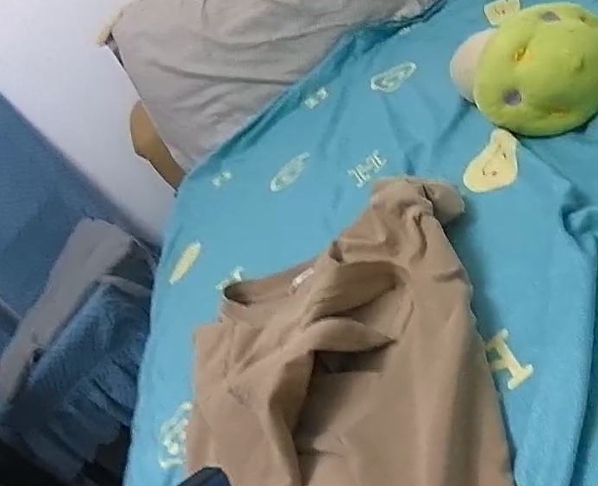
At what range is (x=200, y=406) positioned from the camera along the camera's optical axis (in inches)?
19.91

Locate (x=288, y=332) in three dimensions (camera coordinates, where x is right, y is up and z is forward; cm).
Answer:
(-0.8, -6.4, 46.5)

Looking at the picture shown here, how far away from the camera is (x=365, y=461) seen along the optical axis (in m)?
0.34

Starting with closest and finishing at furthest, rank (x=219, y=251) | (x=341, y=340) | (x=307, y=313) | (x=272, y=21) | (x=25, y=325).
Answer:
(x=341, y=340) → (x=307, y=313) → (x=219, y=251) → (x=272, y=21) → (x=25, y=325)

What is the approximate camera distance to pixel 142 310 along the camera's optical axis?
3.711 feet

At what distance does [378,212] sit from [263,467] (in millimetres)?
206

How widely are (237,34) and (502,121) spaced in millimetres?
626

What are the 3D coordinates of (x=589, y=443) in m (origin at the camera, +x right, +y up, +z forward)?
(0.137, -0.094, 0.272)

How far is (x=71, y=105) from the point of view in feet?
4.34

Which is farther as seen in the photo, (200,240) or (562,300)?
(200,240)

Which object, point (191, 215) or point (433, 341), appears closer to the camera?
point (433, 341)

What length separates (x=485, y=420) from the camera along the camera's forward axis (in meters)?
0.31

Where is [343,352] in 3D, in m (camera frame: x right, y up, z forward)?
(0.029, -0.072, 0.417)

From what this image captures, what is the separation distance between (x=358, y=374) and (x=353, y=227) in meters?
0.14

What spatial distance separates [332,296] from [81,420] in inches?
34.52

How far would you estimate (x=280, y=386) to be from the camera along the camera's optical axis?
0.39 m

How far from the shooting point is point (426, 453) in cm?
30.2

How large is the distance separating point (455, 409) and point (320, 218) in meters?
0.38

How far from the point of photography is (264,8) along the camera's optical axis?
1.01 metres

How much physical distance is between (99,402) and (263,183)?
1.817 feet

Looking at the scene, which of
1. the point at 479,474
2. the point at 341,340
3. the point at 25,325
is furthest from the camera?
the point at 25,325

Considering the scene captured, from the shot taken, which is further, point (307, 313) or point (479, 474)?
point (307, 313)

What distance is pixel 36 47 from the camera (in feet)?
4.12
